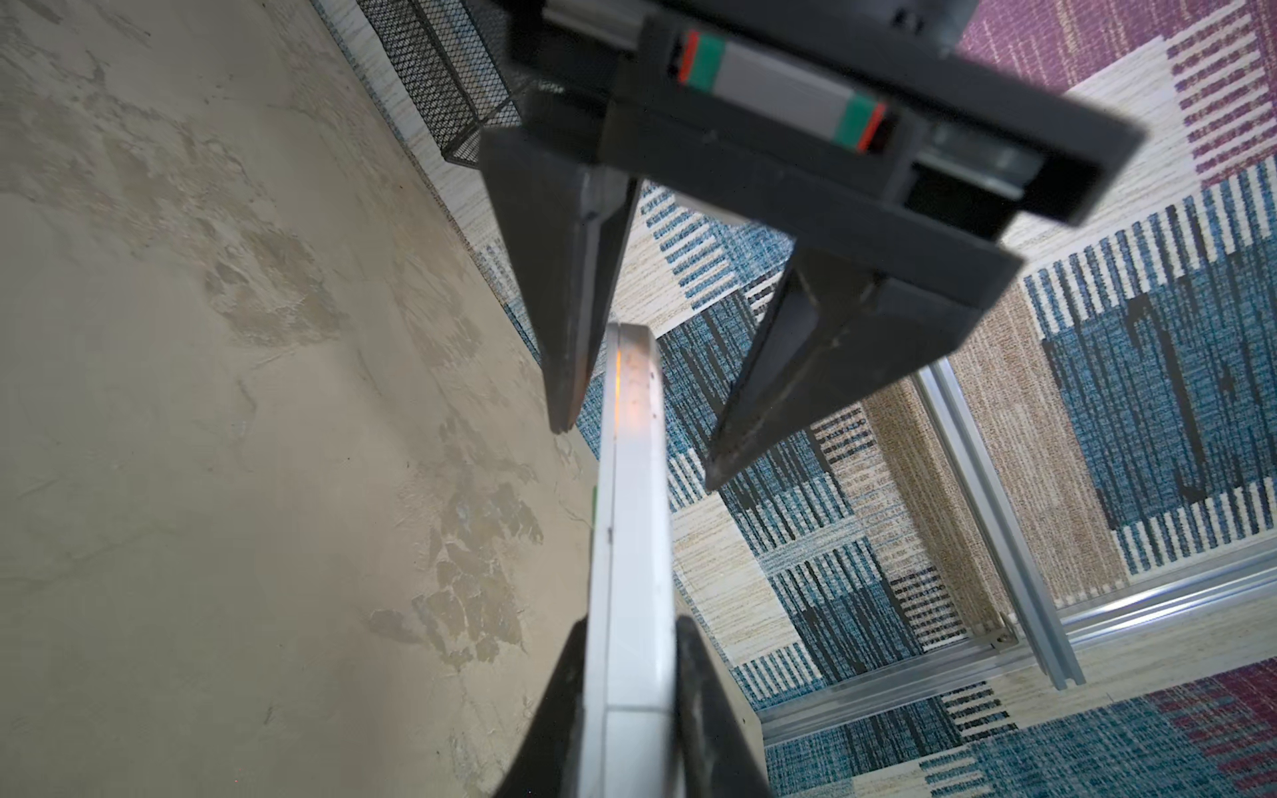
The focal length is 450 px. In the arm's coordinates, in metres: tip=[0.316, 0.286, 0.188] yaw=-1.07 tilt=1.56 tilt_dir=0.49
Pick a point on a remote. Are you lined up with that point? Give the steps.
Remote: at (632, 517)
Where the gripper would land if it went straight down: below the image
Error right in the image ≈ -0.020 m
Error up in the image ≈ 0.011 m
Image right, in the arm's axes = (cos(yaw), sin(yaw)) = (cos(-1.07), sin(-1.07)) = (0.480, -0.877)
Image up, in the arm's axes = (-sin(yaw), cos(yaw)) = (0.877, 0.480)
Move = error right × image right + error up × image up = -0.020 × (0.480, -0.877) + 0.011 × (0.877, 0.480) = (0.000, 0.023) m
Target = tip + move = (0.316, 0.286) + (0.000, 0.023) = (0.316, 0.309) m
Length of the move = √(0.000² + 0.023²) = 0.023 m
Lined up (within 0.02 m)? 0.023 ≥ 0.02, so no
